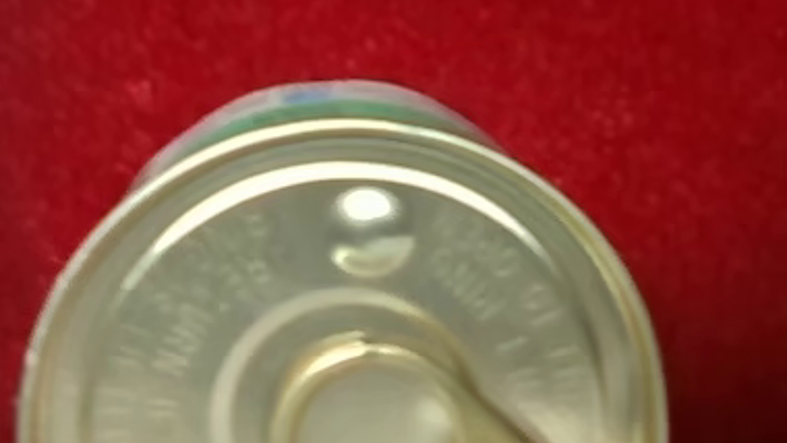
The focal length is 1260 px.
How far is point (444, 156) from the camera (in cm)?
12.7
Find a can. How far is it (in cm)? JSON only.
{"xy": [340, 336], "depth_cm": 13.0}
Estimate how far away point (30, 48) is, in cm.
15.7
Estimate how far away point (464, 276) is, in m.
0.130
